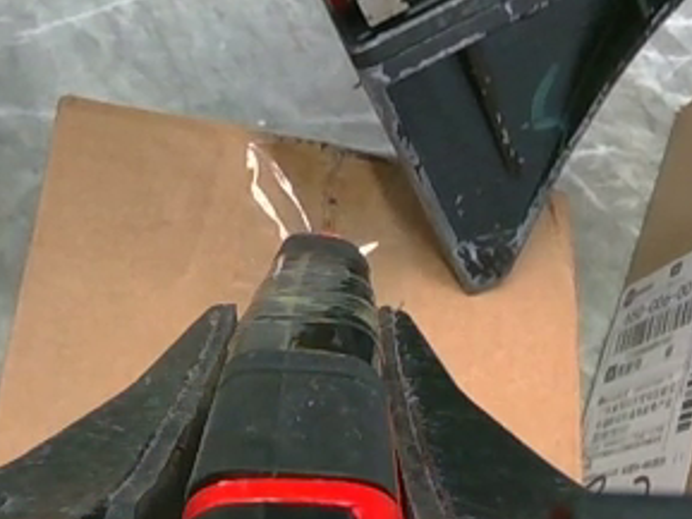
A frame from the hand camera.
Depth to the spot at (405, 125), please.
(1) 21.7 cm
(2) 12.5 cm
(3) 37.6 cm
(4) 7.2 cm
(1)
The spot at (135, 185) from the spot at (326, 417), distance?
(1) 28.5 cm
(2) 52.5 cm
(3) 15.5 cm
(3)
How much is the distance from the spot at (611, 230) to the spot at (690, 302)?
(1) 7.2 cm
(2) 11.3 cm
(1)
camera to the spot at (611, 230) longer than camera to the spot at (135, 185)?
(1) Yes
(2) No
(1)
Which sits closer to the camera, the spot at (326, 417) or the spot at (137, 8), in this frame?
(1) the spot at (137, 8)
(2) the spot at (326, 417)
(2)
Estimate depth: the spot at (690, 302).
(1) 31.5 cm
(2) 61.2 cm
(1)
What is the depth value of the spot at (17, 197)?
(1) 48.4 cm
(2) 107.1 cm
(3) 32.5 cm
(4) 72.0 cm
(3)
